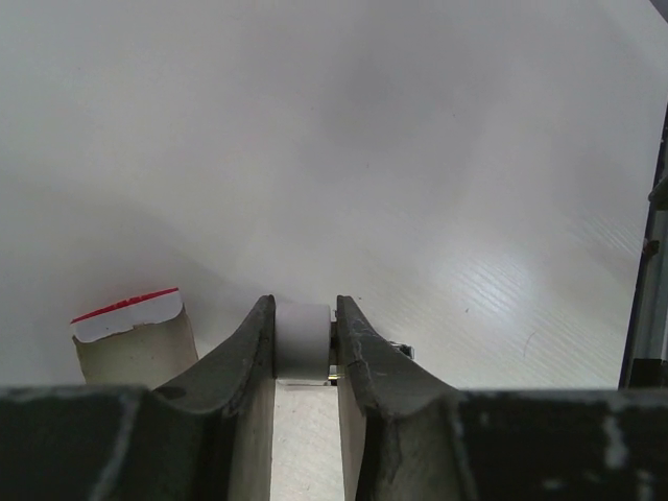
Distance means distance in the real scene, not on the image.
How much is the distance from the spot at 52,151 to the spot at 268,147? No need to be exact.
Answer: 9 cm.
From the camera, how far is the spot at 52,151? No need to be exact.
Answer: 16 cm.
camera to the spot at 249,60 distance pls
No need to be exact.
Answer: 21 cm.
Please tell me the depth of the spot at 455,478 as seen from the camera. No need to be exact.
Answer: 4 cm.
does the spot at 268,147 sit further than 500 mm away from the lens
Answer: No.
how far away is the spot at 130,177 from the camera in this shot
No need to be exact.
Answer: 17 cm.
